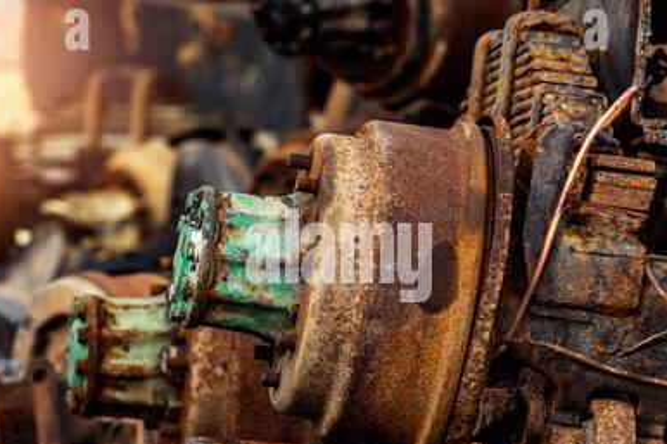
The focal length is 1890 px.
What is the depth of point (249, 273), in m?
2.236
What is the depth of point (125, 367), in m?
2.653
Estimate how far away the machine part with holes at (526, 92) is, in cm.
244.4
